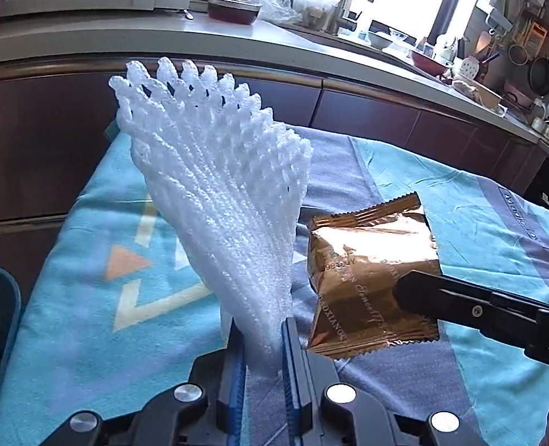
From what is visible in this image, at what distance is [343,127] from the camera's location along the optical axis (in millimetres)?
767

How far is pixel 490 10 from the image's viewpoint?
4.035 feet

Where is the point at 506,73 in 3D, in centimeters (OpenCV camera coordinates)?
(145.3, -95.6, 161.6)

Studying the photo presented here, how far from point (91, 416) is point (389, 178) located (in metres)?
0.431

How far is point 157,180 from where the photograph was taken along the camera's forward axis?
9.4 centimetres

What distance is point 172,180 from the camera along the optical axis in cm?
9.5

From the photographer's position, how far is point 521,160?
4.454 ft

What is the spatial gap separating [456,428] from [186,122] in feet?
0.380

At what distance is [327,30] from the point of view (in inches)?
42.76

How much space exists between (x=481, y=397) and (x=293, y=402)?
0.720 ft

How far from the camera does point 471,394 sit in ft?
0.666

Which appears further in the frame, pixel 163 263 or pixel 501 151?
pixel 501 151

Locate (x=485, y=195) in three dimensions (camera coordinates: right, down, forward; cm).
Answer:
(36.7, -5.3, 51.2)

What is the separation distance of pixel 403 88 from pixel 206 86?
78.4 centimetres

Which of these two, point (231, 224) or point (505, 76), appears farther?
point (505, 76)

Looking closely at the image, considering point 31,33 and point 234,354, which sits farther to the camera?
point 31,33

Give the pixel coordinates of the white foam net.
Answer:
[221, 211]

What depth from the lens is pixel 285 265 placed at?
0.427ft
